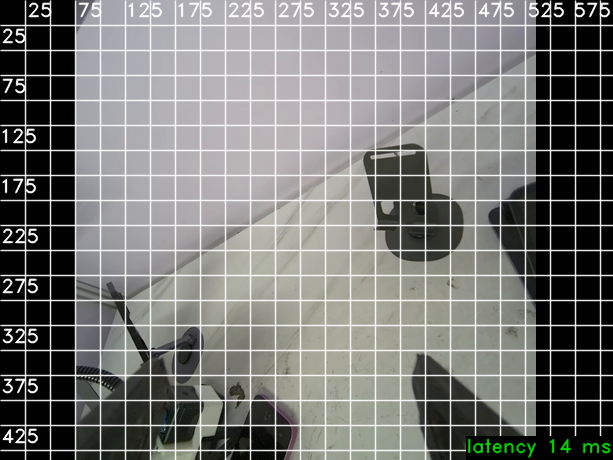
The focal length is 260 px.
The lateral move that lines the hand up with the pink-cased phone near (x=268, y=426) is 0.7 in left.
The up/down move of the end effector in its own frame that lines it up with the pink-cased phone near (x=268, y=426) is 9.6 in down.
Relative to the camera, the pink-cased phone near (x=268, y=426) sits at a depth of 11.8 in.
